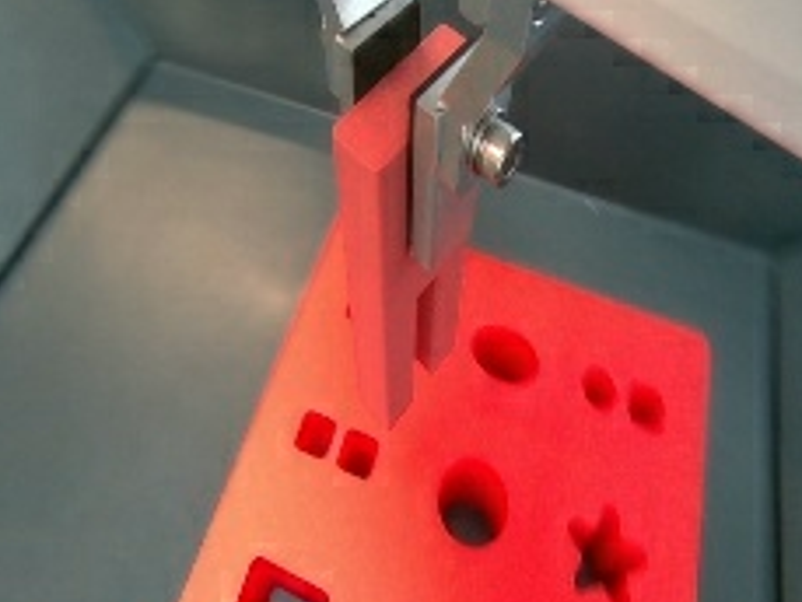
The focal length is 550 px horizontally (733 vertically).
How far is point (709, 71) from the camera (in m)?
0.066
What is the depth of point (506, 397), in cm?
29.9
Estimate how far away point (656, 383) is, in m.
0.300
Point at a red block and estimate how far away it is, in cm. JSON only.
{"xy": [506, 572], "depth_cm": 26.2}
